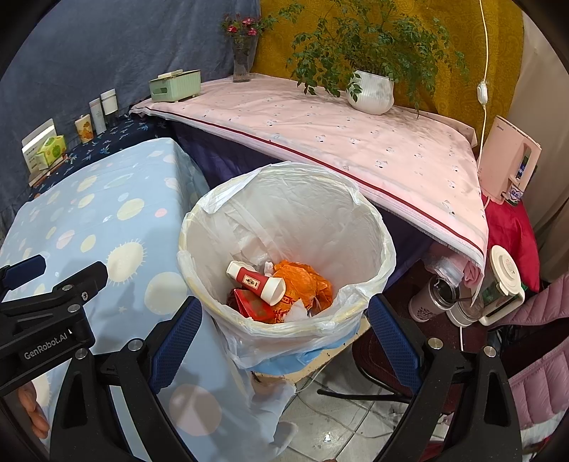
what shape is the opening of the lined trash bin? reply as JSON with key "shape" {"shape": "round"}
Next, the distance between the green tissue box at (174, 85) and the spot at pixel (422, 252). 93.0 cm
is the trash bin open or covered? open, no lid on
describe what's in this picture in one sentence A black gripper is over a white-lined bin with some red, orange and white trash in it, next to a light blue dotted tablecloth and a pink-covered surface with a potted plant on it.
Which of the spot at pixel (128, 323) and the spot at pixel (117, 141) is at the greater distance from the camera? the spot at pixel (117, 141)
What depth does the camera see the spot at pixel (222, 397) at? 14.2 cm
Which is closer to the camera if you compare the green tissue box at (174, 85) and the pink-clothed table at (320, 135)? the pink-clothed table
